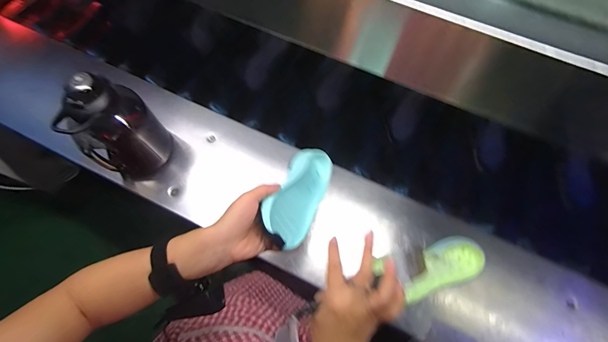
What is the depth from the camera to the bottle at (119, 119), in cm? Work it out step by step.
Edge pixels: (63, 87), (169, 159)
Real size across the line of sight ≈ 23.6 cm
Apparent size = √((169 − 63)² + (159 − 87)²) = 128 px
Focal length ≈ 310 px
Distance from the camera = focal length × real size / apparent size = 310 × 23.6 / 128 = 57.2 cm
